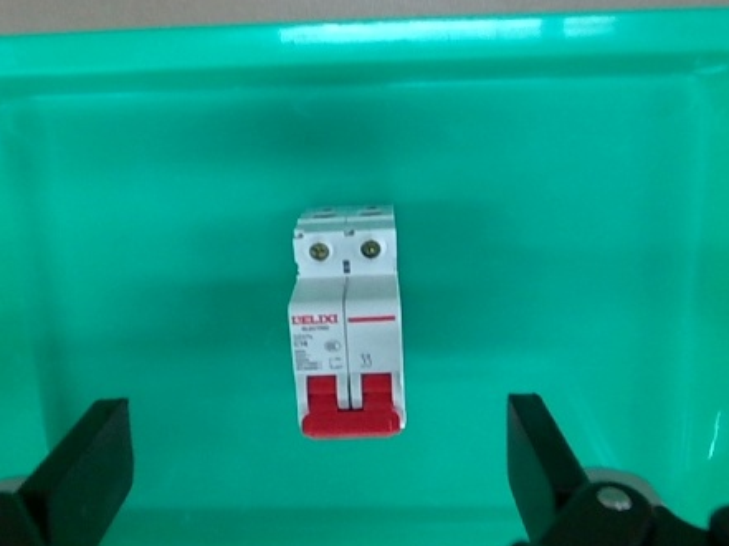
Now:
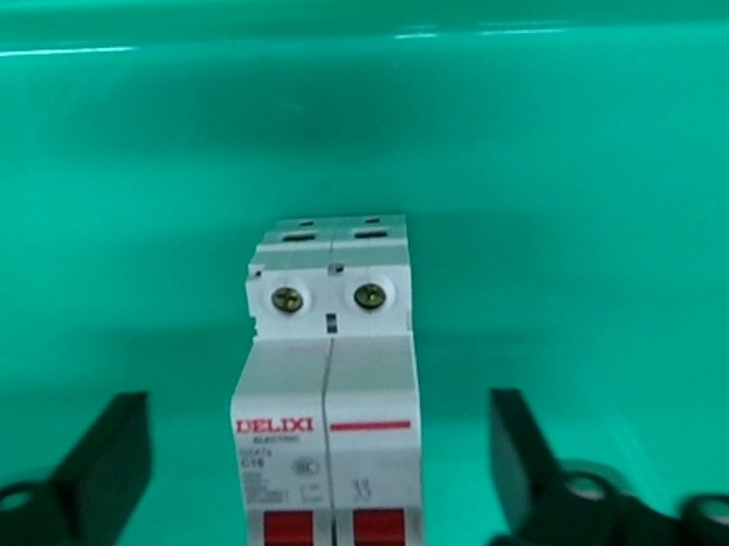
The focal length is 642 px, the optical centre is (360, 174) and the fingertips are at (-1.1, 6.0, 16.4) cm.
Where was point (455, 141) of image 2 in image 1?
[427, 154]
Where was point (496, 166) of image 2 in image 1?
[455, 171]
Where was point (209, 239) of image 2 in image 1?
[260, 220]
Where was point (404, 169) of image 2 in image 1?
[392, 173]
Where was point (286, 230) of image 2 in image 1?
[315, 212]
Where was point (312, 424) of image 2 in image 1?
[337, 318]
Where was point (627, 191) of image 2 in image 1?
[543, 187]
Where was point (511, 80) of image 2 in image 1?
[463, 114]
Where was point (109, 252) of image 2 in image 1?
[191, 229]
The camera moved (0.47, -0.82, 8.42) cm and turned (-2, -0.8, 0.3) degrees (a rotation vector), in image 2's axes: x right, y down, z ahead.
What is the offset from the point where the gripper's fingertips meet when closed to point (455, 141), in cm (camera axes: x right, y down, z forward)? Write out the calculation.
Same point in image 1: (427, 154)
Lens distortion: small
With the camera's turn undone = (427, 154) rotated by (2, 0.8, -0.3) degrees = (436, 131)
Shift in x = 436 − 455 = -19 px
Pixels from centre = 436 − 360 = 76 px
Depth = (focal length × move right − pixels from centre × move ahead) ÷ shift = (642 × 0.47 − 76 × 8.42) ÷ (-19) = (301.74 − 639.92) ÷ (-19) = -338.18 ÷ (-19) = 17.8 cm
Right of the camera = (x − centre x) × depth ÷ focal length = (455 − 360) × 17.8 ÷ 642 = 2.6 cm
Down from the camera = (y − centre y) × depth ÷ focal length = (141 − 174) × 17.8 ÷ 642 = -0.9 cm
Offset = (right, down, depth) − fingertips = (2.6, -0.9, 17.8) − (-1.1, 6.0, 16.4) = (3.7, -6.9, 1.4) cm
Between the fingers? no
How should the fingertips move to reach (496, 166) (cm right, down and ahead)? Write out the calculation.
Same point in image 1: (455, 171)
Lens distortion: small
With the camera's turn undone = (455, 171) rotated by (2, 0.8, -0.3) degrees = (464, 148)
Shift in x = 464 − 496 = -32 px
Pixels from centre = 464 − 360 = 104 px
Depth = (focal length × move right − pixels from centre × move ahead) ÷ shift = (642 × 0.47 − 104 × 8.42) ÷ (-32) = (301.74 − 875.68) ÷ (-32) = -573.94 ÷ (-32) = 17.9 cm
Right of the camera = (x − centre x) × depth ÷ focal length = (496 − 360) × 17.9 ÷ 642 = 3.8 cm
Down from the camera = (y − centre y) × depth ÷ focal length = (166 − 174) × 17.9 ÷ 642 = -0.2 cm
Offset = (right, down, depth) − fingertips = (3.8, -0.2, 17.9) − (-1.1, 6.0, 16.4) = (4.9, -6.2, 1.5) cm
Between the fingers? no
